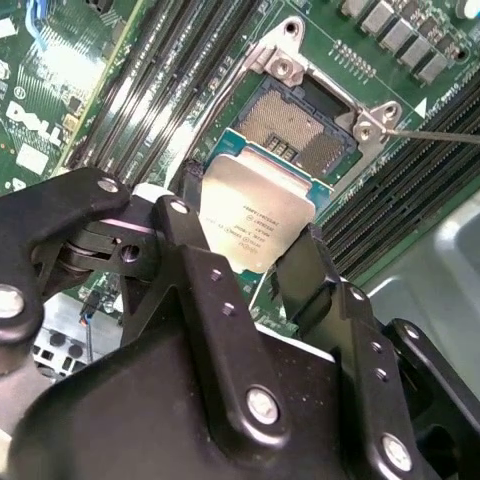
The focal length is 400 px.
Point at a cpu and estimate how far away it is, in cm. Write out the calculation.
Pixel: (259, 222)
Opposite edges: (202, 180), (297, 237)
Apparent size = √((297 - 202)² + (237 - 180)²) = 111 px
Actual size ≈ 4.3 cm
Distance = focal length × actual size / apparent size = 400 × 4.3 / 111 = 15.5 cm
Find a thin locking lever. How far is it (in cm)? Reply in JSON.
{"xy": [458, 137], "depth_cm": 13.8}
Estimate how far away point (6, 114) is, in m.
0.180
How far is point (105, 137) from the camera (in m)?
0.180
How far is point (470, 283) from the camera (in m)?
0.173
